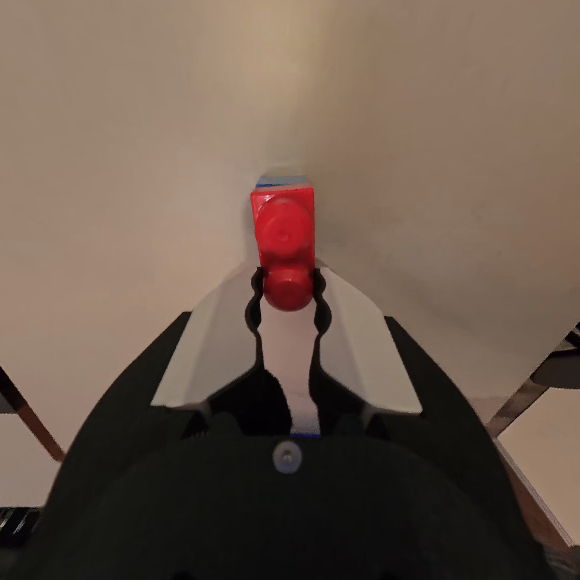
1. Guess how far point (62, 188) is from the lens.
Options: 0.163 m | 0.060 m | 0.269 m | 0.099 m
0.163 m
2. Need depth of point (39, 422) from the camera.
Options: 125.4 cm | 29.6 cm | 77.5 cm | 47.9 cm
29.6 cm
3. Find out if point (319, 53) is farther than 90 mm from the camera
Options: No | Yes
Yes
